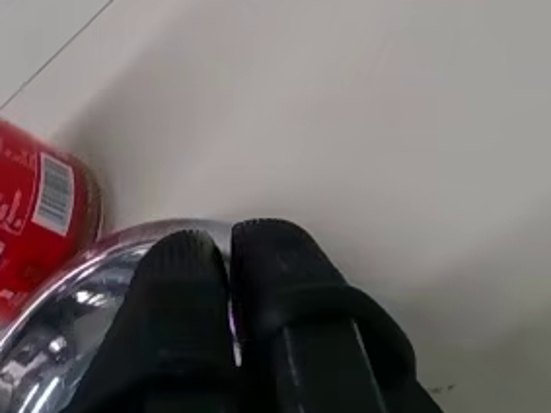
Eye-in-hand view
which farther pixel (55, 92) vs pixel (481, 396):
pixel (55, 92)
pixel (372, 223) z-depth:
17 centimetres
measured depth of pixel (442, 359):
15 centimetres
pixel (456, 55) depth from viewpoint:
18 centimetres
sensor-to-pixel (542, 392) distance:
14 centimetres
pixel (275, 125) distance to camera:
20 centimetres
